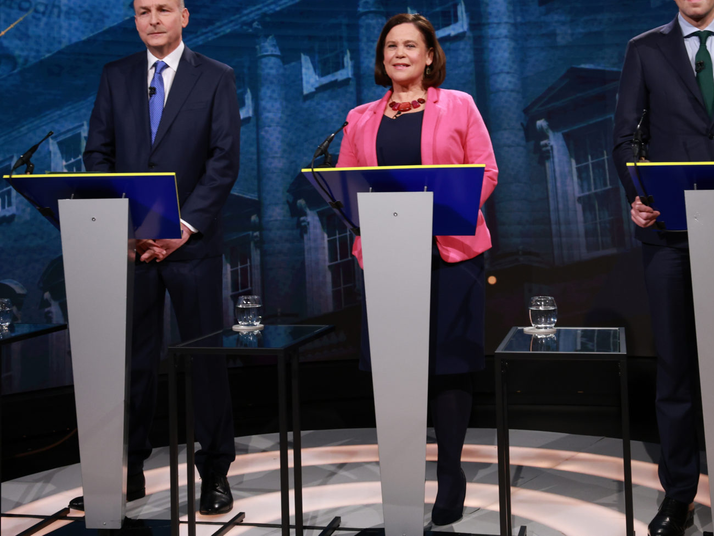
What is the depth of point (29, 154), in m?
2.418
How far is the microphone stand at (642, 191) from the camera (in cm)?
224.2
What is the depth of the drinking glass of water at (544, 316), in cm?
239.8
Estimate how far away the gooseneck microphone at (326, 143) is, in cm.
224.6
